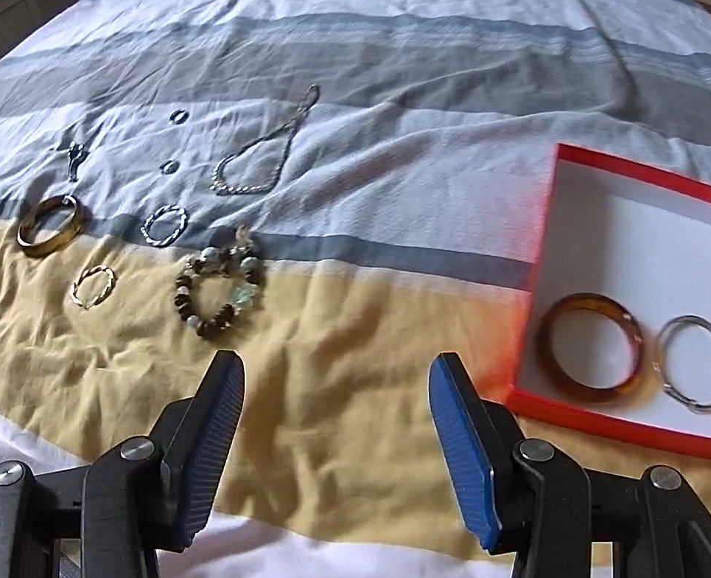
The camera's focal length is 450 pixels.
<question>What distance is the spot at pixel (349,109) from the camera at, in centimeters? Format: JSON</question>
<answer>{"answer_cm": 42.5}</answer>
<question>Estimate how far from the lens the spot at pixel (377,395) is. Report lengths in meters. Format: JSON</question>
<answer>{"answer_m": 0.254}</answer>
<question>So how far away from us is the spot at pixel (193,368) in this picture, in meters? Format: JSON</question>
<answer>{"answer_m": 0.269}</answer>
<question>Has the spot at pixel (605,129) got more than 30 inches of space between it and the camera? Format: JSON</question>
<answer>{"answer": false}</answer>
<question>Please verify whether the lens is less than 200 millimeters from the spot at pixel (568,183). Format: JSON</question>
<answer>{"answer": false}</answer>
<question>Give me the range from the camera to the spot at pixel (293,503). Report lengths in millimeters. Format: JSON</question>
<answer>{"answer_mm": 223}</answer>
